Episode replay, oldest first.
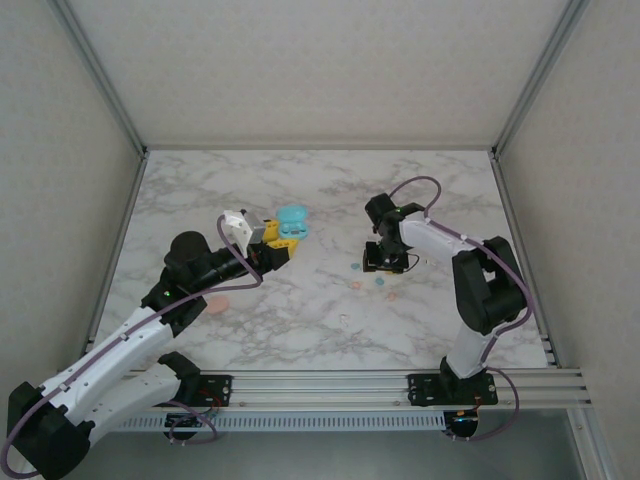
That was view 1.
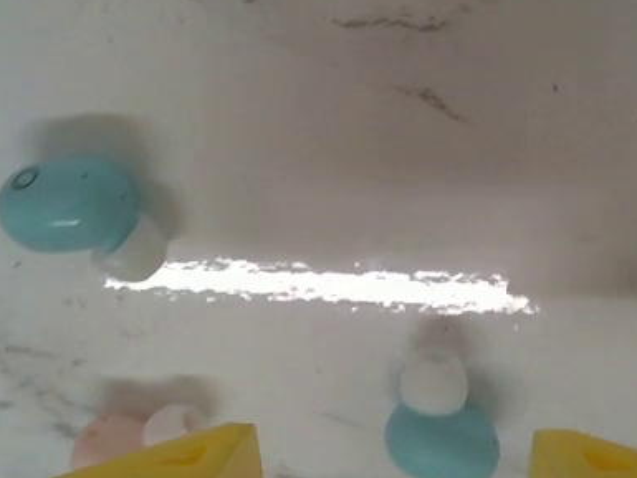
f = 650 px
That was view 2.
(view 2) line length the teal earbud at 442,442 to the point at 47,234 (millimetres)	75
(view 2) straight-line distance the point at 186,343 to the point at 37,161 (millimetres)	43
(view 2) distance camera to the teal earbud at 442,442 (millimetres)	114
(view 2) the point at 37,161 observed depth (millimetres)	119
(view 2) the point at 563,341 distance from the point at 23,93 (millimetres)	103
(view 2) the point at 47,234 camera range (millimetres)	108
